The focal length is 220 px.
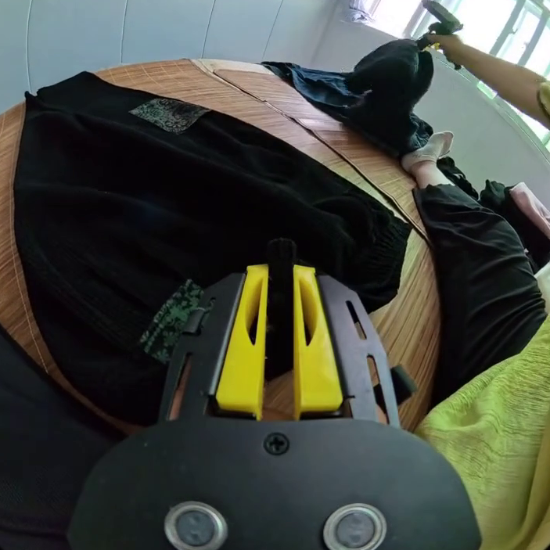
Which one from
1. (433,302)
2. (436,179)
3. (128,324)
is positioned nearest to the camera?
(128,324)

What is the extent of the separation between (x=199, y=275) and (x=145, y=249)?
114 millimetres

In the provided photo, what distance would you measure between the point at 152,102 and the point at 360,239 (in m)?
0.812

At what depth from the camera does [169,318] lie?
11.45 inches

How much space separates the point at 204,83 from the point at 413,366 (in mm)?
1370

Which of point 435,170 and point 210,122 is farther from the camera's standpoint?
point 435,170

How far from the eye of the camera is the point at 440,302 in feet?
1.869

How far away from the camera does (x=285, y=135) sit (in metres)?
0.724

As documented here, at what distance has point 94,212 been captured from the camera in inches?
13.81

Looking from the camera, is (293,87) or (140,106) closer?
(140,106)

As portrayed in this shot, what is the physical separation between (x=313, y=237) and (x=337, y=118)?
42.49 inches

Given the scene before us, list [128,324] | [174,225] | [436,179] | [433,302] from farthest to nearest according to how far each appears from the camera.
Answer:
[436,179], [433,302], [174,225], [128,324]

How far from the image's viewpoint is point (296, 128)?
792 millimetres

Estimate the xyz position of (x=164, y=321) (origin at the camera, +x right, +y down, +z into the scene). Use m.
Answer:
(-0.157, 0.065, 0.287)

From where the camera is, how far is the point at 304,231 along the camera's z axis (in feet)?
1.365

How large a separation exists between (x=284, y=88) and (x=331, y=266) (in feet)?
4.377

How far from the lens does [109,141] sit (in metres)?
0.406

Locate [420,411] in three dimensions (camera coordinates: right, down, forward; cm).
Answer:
(33.4, 31.5, 38.5)

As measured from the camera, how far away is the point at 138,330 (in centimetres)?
26.7

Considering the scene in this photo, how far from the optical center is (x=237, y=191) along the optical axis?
40.0 cm

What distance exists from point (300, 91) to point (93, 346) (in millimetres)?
1633

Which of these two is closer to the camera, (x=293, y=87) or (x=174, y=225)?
(x=174, y=225)

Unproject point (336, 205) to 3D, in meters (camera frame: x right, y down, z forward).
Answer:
(0.133, -0.152, 0.457)
